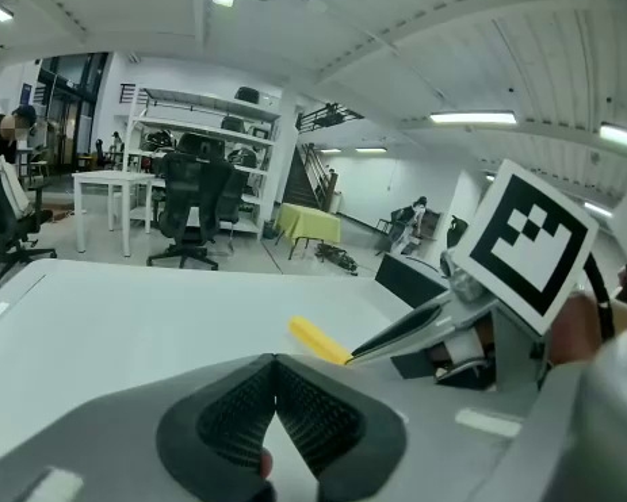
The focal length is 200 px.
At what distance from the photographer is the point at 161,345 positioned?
0.149 metres

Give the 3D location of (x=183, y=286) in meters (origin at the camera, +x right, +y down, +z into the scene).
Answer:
(-0.176, 0.048, 0.241)

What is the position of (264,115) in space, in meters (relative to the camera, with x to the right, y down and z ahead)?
(-0.624, -1.928, 2.539)

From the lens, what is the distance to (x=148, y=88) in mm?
1572

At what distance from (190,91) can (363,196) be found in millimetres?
5169

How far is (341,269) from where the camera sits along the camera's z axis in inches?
114.58

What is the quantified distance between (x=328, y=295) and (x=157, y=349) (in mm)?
267

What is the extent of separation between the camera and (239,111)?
2.468 meters

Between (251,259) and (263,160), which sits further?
(263,160)

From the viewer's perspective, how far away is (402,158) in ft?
16.673

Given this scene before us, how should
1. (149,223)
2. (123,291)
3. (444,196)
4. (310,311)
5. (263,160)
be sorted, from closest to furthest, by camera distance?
(123,291)
(310,311)
(149,223)
(263,160)
(444,196)

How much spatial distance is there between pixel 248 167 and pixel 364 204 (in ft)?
13.747

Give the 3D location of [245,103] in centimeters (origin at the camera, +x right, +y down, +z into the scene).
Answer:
(-78.6, -189.5, 218.1)

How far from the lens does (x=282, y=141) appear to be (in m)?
2.959

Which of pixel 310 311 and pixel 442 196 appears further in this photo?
pixel 442 196

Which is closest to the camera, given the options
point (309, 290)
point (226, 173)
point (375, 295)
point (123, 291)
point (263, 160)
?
point (123, 291)

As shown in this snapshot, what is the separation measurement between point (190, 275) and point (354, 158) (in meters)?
6.856

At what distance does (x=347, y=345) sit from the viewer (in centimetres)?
24.5

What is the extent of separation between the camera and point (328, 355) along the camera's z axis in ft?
0.567

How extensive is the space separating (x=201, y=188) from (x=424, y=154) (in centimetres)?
523.6

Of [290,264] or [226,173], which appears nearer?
[226,173]

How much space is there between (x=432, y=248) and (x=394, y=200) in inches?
64.77

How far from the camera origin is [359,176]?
616.0 cm
